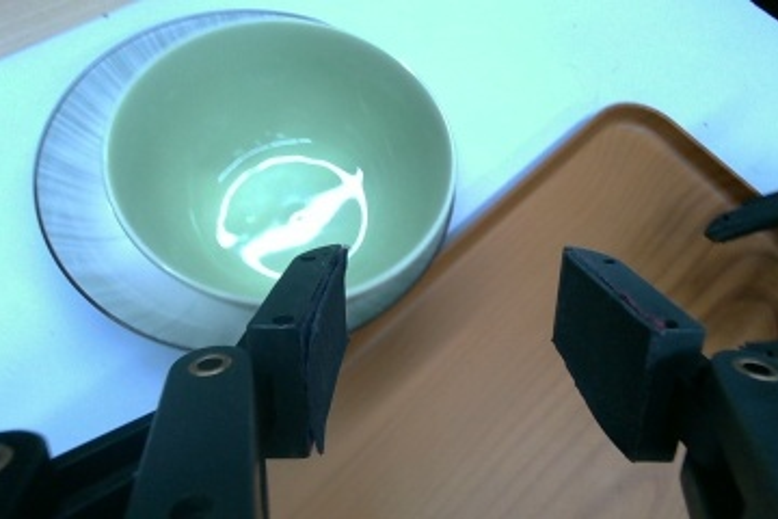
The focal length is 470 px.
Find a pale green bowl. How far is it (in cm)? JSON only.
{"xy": [279, 150], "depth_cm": 23.7}
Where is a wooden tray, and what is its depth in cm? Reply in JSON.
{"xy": [465, 437], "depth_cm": 20.8}
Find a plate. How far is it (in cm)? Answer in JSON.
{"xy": [143, 297], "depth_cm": 19.6}
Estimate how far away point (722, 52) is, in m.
0.34
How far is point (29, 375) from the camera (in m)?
0.19
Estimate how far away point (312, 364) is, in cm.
7.6
